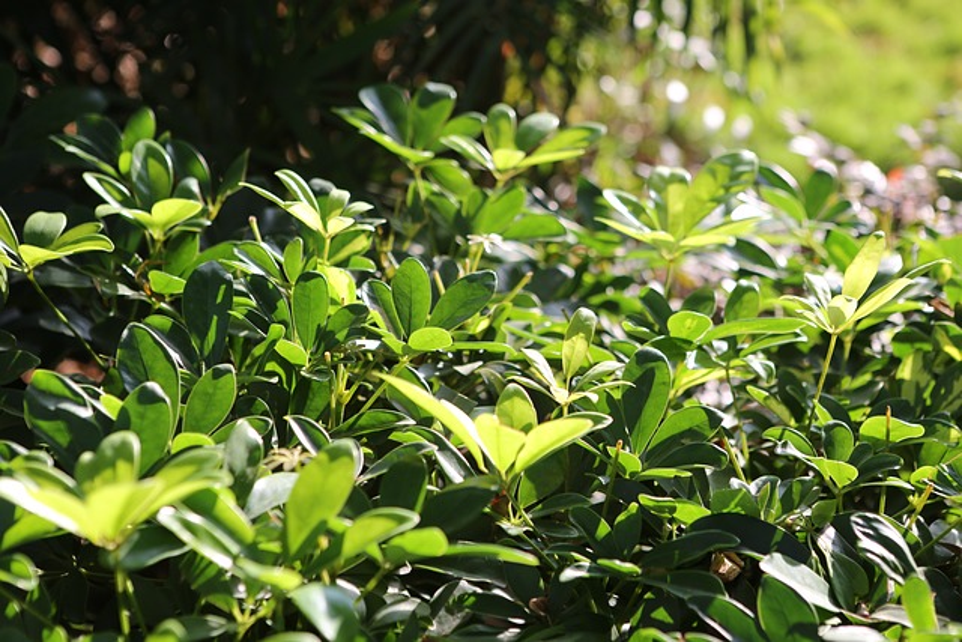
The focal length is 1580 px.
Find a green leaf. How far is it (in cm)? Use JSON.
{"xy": [319, 495], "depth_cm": 97.0}
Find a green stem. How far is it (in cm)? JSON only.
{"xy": [822, 378], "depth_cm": 118.1}
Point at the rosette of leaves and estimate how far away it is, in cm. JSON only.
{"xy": [146, 164], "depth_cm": 132.4}
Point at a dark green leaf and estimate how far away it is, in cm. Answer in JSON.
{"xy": [208, 308], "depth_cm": 117.3}
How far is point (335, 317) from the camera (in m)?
1.159
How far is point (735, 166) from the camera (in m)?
1.443
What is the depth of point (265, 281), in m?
1.208
